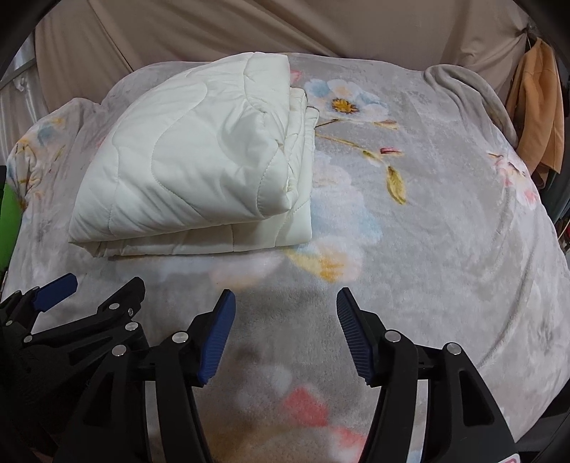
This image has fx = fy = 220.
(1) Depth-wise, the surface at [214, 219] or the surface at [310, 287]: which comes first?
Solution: The nearer one is the surface at [214, 219].
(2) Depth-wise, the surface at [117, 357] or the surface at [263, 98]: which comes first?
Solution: The nearer one is the surface at [117, 357].
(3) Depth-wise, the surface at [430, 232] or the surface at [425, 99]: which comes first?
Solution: The nearer one is the surface at [430, 232].
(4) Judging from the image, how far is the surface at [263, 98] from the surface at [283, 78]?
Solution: roughly 6.3 centimeters
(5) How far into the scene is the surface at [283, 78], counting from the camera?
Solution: It's roughly 19.0 centimeters from the lens.
